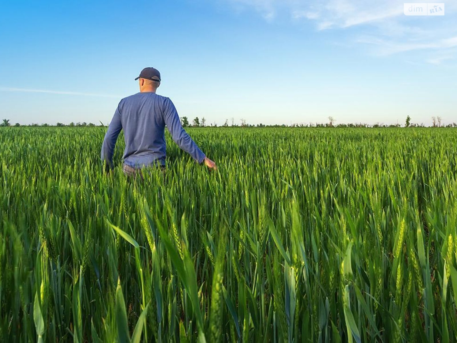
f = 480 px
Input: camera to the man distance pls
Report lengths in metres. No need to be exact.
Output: 3.8 meters
